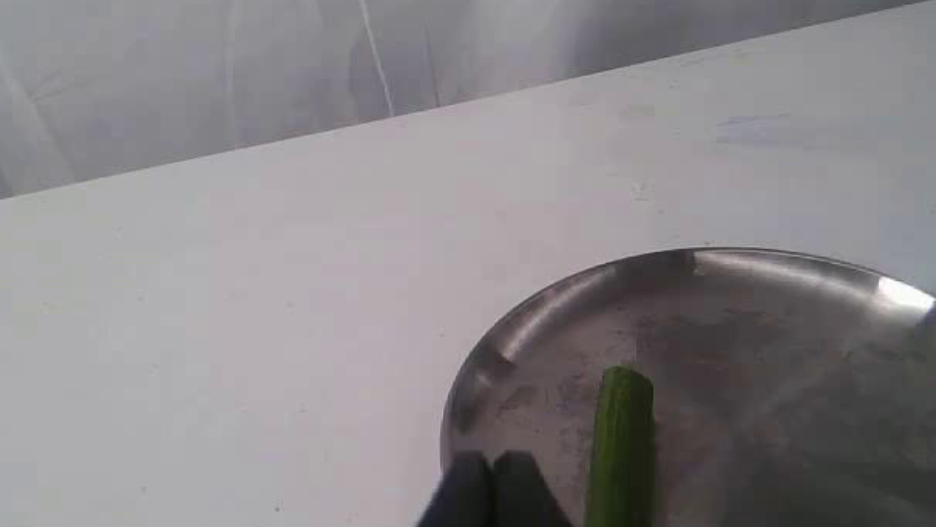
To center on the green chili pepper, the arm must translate right.
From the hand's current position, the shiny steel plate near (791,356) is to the right.
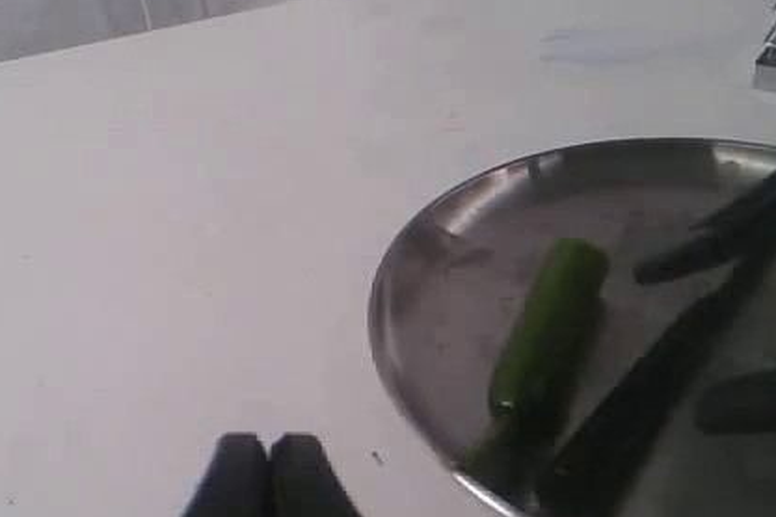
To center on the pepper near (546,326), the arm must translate right.
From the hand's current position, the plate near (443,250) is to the right.
